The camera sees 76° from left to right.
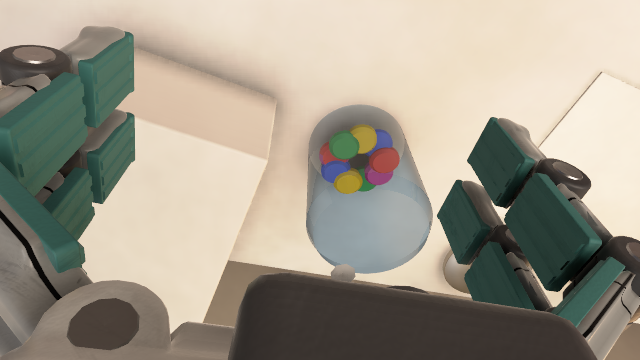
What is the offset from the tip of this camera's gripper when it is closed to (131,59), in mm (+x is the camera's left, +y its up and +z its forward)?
(54, 22, -21)

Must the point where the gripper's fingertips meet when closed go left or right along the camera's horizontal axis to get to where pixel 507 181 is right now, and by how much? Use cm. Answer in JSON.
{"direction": "right", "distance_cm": 6.3}

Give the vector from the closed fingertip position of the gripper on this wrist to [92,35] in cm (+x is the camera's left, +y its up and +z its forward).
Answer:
(5.9, 2.5, -3.4)

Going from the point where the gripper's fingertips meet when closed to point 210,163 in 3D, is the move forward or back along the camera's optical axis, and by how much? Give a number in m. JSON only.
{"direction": "forward", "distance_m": 0.220}

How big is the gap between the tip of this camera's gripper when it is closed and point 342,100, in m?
0.338

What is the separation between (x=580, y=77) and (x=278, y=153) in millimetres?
360

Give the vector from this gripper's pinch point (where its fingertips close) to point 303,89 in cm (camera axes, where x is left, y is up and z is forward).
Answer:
(1.5, 8.7, 31.9)

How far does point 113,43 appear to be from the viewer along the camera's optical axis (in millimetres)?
116

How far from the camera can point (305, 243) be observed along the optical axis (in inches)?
24.16

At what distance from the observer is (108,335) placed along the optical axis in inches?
1.92

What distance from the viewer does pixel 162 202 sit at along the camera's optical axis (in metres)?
0.395

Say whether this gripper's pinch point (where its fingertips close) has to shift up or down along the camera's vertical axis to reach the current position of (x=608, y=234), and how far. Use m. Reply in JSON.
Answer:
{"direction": "down", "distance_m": 0.029}

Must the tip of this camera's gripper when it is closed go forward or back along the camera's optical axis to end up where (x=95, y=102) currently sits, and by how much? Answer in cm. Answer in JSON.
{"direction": "back", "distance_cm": 3.9}

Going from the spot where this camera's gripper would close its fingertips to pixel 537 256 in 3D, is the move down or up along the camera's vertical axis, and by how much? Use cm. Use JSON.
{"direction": "down", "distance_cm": 3.6}

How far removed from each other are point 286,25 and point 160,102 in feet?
0.495

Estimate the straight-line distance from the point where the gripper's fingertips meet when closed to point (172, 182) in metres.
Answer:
0.268

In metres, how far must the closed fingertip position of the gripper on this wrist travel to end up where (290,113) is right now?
0.344

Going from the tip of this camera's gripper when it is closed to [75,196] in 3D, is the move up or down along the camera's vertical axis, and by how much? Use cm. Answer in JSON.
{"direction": "down", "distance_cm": 2.0}

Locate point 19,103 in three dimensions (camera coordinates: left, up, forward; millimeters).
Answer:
(62, 16, 85)

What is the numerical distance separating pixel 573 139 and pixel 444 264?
0.822ft
